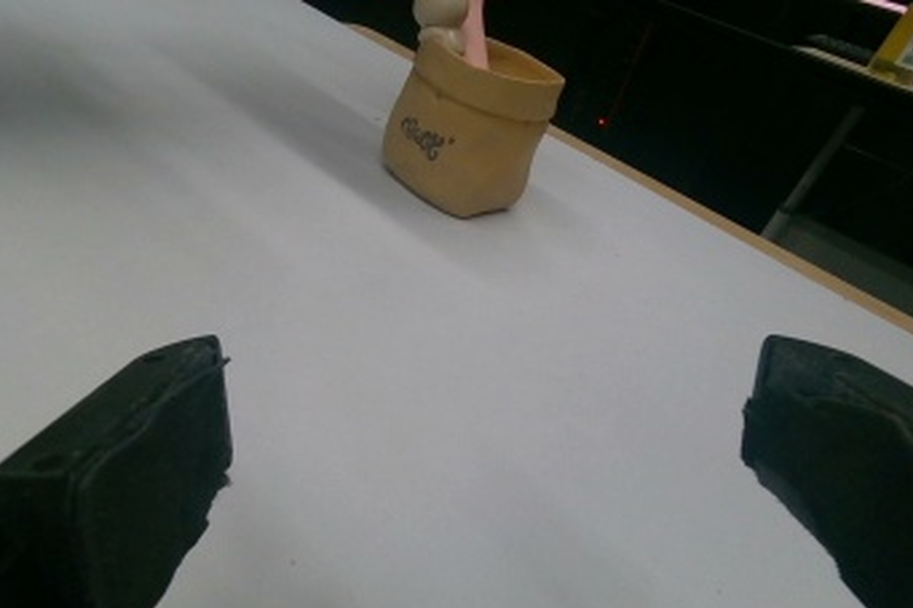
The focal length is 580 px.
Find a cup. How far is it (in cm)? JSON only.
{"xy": [469, 127], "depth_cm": 28.5}
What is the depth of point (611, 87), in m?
1.80
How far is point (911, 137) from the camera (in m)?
1.33
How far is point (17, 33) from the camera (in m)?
0.35
